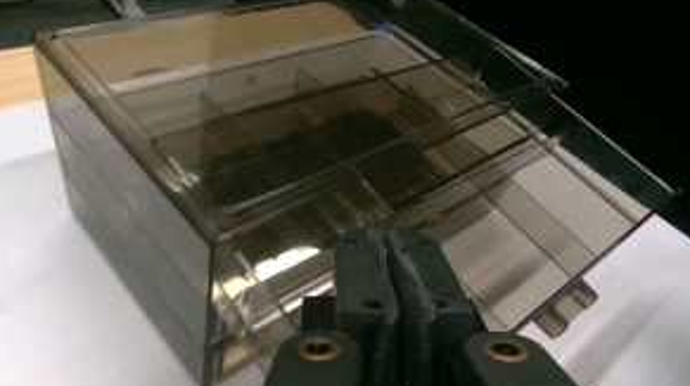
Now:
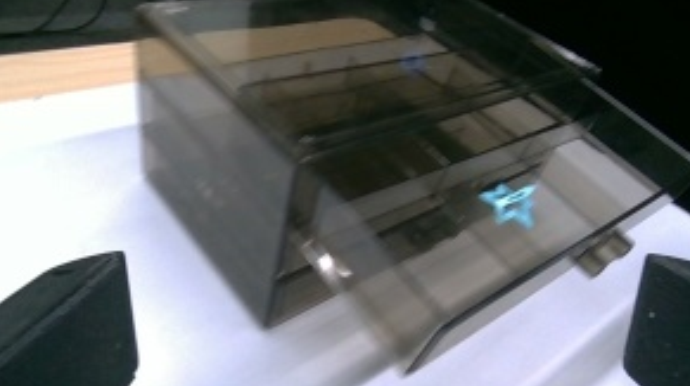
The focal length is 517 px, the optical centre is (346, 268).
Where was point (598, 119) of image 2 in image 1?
[567, 133]
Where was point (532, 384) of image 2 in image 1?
out of view
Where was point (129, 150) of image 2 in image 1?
[55, 180]
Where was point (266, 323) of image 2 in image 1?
[205, 384]
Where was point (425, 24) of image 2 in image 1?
[381, 25]
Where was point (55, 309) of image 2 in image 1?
on the gripper
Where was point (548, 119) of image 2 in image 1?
[511, 136]
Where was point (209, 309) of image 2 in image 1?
[143, 369]
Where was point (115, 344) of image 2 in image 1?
on the gripper
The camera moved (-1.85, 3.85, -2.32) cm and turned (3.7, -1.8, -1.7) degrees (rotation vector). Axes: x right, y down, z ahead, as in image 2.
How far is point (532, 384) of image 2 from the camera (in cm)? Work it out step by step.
Match in image 1: out of view, so can't triangulate
Depth ≈ 27.2 cm
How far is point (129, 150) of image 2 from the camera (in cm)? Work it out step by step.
Match in image 1: (55, 180)
Lens distortion: small
Corrected for the turn = (55, 180) rotated by (-3.7, 1.8, 1.7) degrees = (81, 207)
Disparity in y = 207 - 150 = 57 px
Pixels from centre = 207 - 268 = -61 px
Depth = (focal length × move down - pixels from centre × move ahead) / disparity = (517 × 3.85 - (-61) × (-2.32)) / 57 = (1990.45 - 141.52) / 57 = 1848.93 / 57 = 32.4 cm
